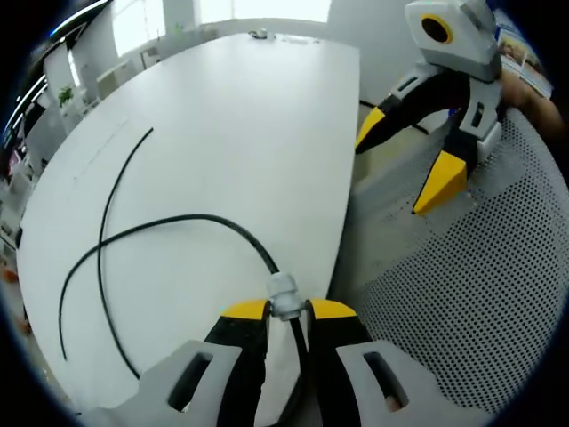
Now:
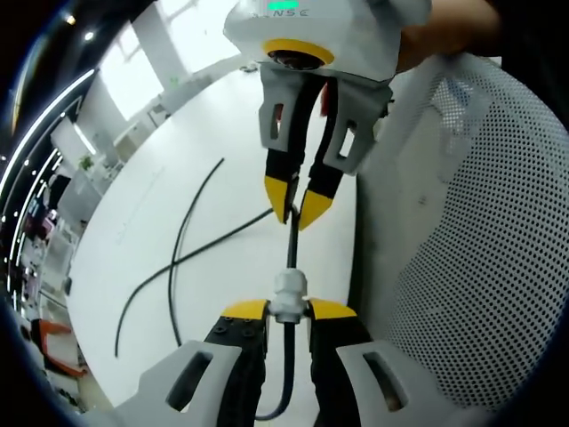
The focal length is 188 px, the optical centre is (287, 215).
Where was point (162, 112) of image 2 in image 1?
[155, 56]
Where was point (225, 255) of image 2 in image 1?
[170, 256]
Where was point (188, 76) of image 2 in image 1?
[195, 26]
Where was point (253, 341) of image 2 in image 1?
on the gripper
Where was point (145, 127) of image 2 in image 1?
[134, 67]
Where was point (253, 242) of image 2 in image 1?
[206, 249]
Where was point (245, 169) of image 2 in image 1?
[217, 146]
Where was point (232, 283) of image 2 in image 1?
[175, 295]
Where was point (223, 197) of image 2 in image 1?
[182, 175]
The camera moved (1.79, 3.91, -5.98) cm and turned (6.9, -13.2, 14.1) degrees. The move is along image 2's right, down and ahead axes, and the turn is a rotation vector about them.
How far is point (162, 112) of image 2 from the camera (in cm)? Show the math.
Same point in image 1: (155, 56)
Lens distortion: too large to triangulate
Estimated depth ≈ 223.1 cm
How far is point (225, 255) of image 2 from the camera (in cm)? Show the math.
Same point in image 1: (170, 256)
Lens distortion: too large to triangulate
Estimated depth ≈ 26.2 cm
